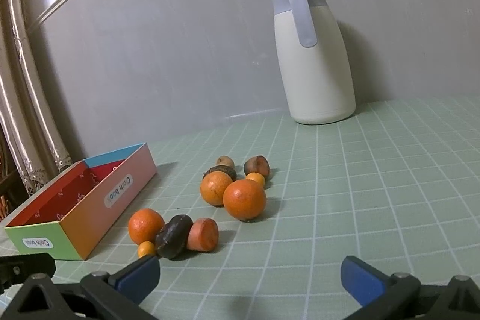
<question>To move the box located at 67,220 farther from the middle of the picture, which way would it have to go, left or right?</question>
<answer>Left</answer>
<question>Which border of the frame, right or left, lies nearest the box located at 67,220?</question>
<answer>Left</answer>
